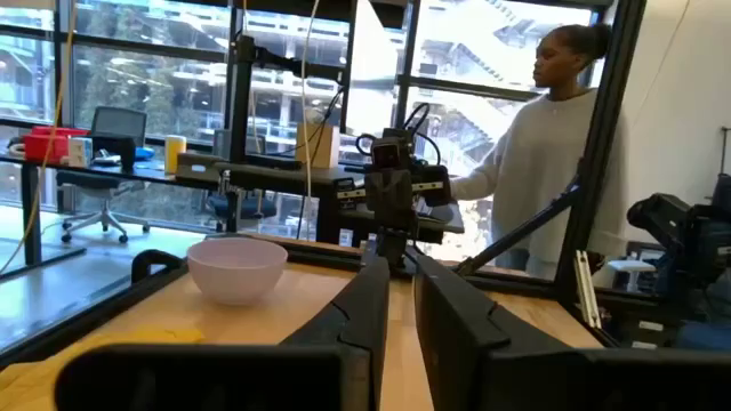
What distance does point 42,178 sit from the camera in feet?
6.422

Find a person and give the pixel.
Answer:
(548, 150)

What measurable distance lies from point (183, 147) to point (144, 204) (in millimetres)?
1627

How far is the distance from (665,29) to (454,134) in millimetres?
1667

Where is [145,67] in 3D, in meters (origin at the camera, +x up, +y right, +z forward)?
(1.188, -1.870, 3.069)

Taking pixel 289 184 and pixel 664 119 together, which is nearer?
pixel 289 184

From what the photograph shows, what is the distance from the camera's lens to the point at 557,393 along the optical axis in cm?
4.1

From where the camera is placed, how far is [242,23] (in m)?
2.869

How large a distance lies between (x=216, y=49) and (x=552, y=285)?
3161 millimetres

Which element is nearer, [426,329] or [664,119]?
[426,329]

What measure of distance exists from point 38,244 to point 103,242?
493mm

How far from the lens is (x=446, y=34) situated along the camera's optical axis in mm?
2906

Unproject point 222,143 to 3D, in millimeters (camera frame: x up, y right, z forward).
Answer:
(396, -876, 2202)

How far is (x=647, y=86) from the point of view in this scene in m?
2.751

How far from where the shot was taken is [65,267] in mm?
2387

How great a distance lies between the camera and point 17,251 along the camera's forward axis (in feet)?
7.393

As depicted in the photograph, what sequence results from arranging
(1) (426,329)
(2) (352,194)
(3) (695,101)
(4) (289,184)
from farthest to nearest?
(3) (695,101) → (4) (289,184) → (2) (352,194) → (1) (426,329)

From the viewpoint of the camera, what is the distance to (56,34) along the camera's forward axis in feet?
9.304
